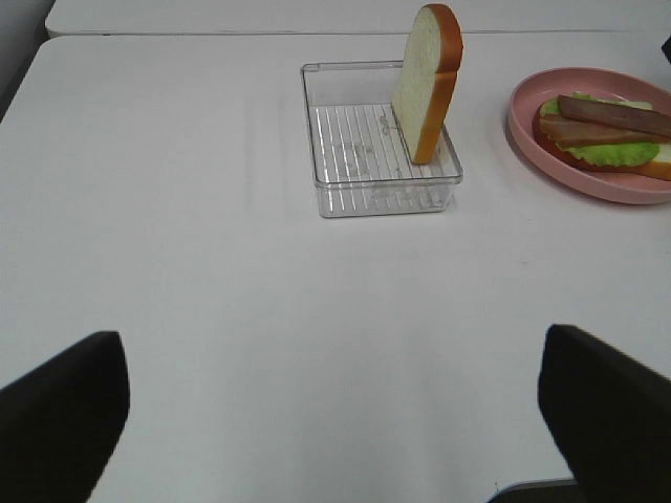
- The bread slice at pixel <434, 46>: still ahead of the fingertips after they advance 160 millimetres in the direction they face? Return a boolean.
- True
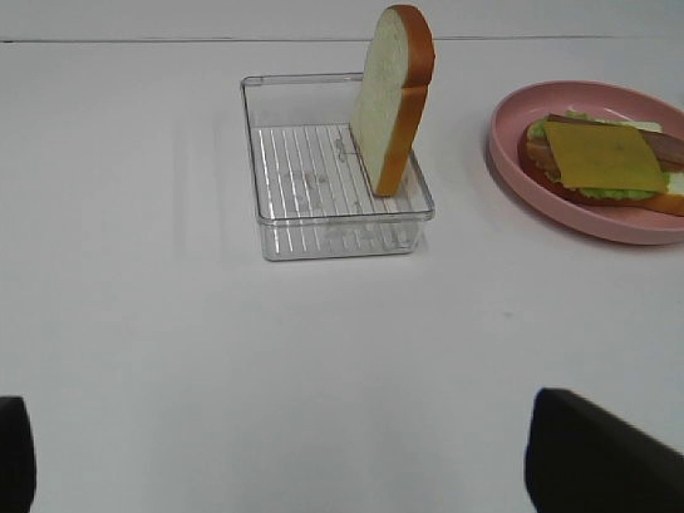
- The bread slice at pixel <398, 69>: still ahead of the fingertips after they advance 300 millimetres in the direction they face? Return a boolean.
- True
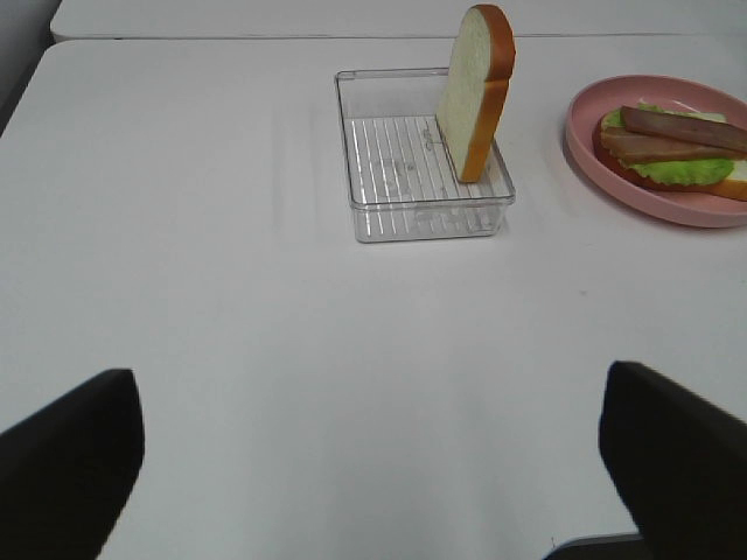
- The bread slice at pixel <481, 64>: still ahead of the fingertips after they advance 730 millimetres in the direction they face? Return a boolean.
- False
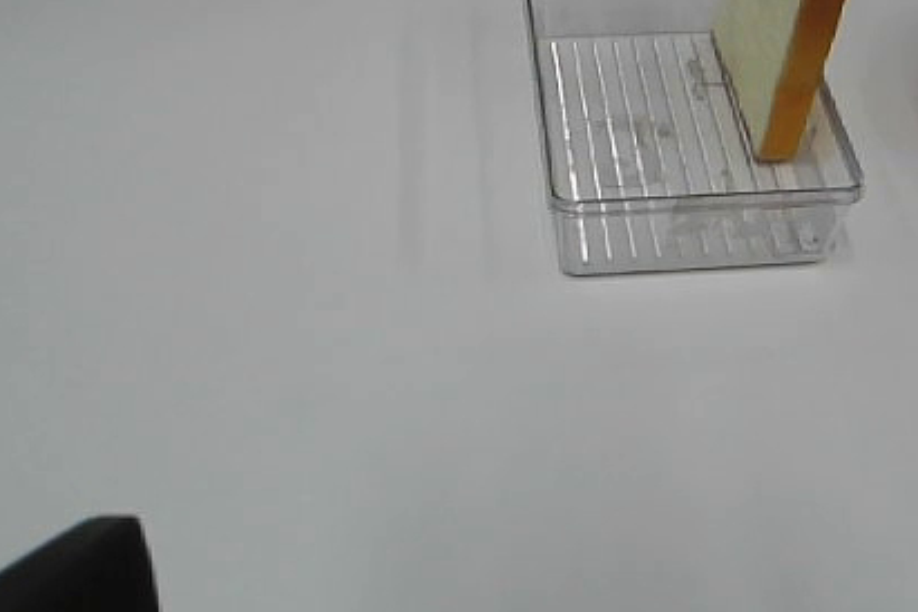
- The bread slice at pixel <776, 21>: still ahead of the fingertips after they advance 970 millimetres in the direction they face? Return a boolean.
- False
